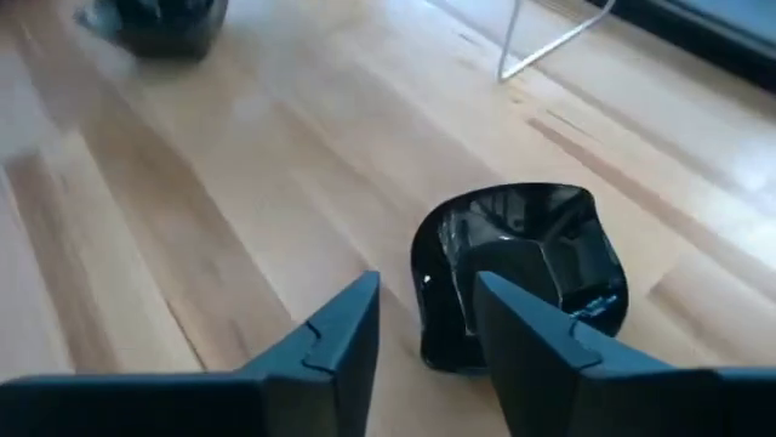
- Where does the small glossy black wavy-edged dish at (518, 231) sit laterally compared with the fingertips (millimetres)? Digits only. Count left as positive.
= -39
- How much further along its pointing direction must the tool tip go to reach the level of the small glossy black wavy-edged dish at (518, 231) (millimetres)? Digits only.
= 48
